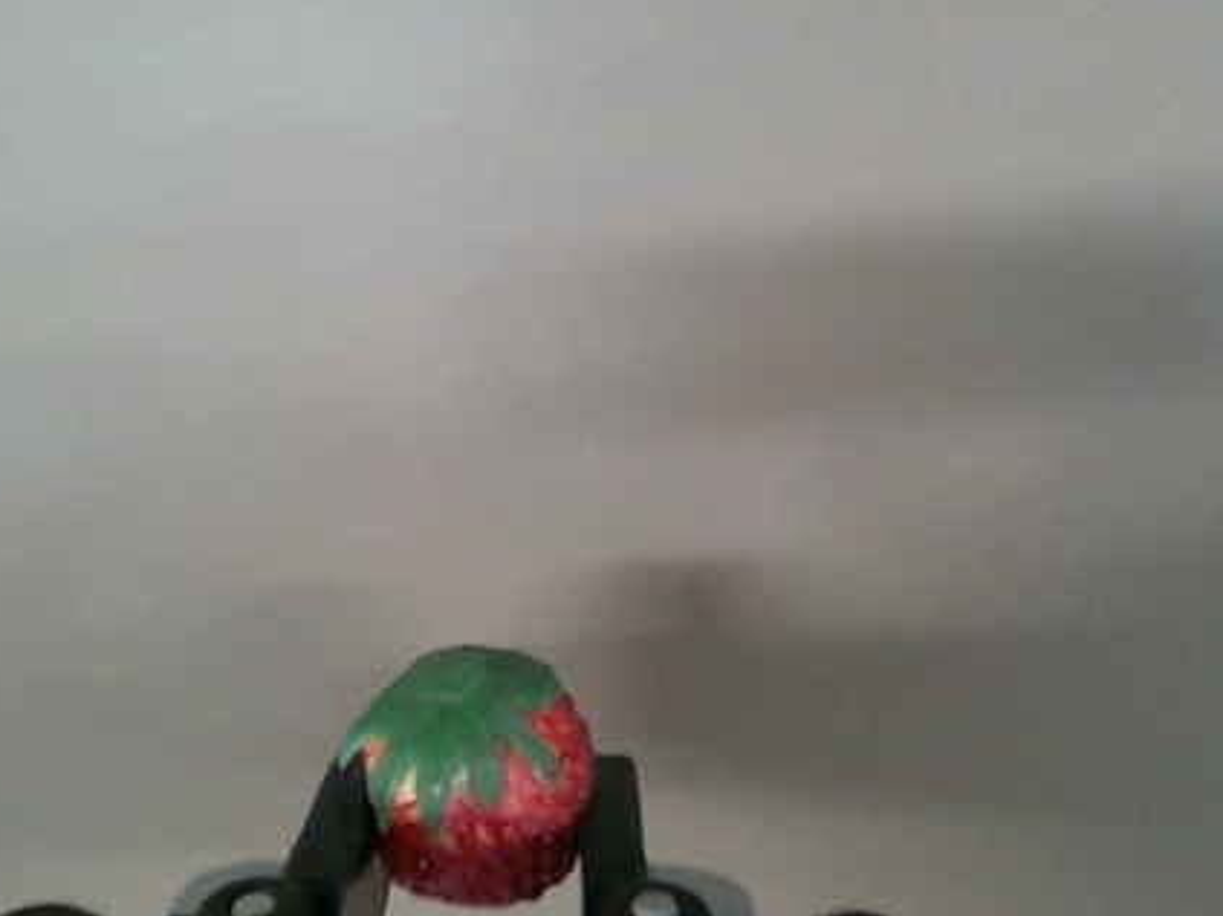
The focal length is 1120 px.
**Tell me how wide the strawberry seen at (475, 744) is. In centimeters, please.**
2.8 cm

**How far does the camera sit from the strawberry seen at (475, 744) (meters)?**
0.136 m

